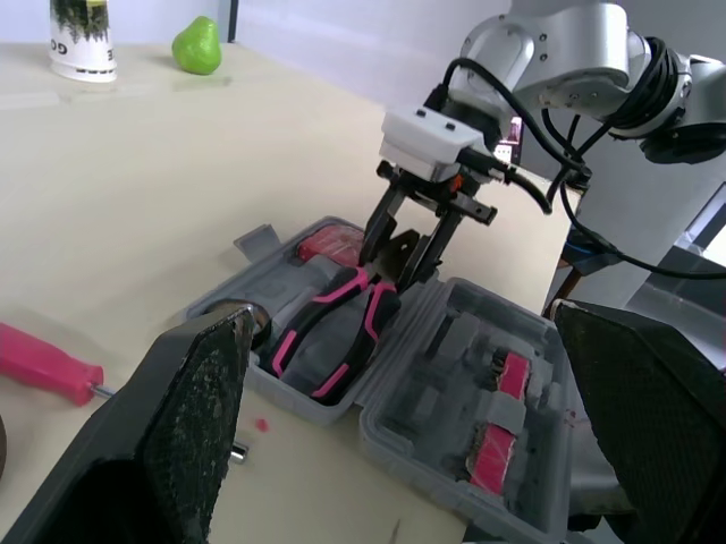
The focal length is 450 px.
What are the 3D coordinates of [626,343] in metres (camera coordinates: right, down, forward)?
(0.045, 0.012, 0.077)

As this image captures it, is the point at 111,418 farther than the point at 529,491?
No

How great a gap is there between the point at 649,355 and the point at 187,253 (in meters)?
0.317

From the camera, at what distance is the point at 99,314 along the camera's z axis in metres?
0.262

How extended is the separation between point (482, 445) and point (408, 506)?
0.180 feet

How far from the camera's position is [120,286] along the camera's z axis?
285 millimetres

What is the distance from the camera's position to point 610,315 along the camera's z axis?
0.279 feet

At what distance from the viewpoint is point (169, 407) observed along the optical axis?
6.1 cm

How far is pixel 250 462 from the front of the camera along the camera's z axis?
0.709 ft

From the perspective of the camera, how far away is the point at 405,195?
1.028 ft

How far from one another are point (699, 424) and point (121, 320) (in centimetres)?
27.9

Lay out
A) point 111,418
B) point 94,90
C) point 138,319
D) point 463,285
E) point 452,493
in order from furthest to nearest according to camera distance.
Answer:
1. point 94,90
2. point 463,285
3. point 138,319
4. point 452,493
5. point 111,418

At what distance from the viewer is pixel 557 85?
29.4 centimetres

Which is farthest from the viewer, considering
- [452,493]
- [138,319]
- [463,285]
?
[463,285]

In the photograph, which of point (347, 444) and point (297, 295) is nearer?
point (347, 444)

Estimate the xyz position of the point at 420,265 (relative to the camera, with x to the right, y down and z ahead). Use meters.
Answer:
(0.037, -0.005, 0.317)

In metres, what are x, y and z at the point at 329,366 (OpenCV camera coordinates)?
(-0.023, 0.057, 0.271)

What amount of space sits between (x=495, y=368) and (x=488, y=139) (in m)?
0.157

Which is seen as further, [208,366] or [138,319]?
[138,319]

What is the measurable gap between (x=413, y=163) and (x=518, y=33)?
0.114 m

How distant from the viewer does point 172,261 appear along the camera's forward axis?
319mm

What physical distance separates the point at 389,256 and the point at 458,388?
0.108 meters

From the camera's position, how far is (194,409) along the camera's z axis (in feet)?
0.225
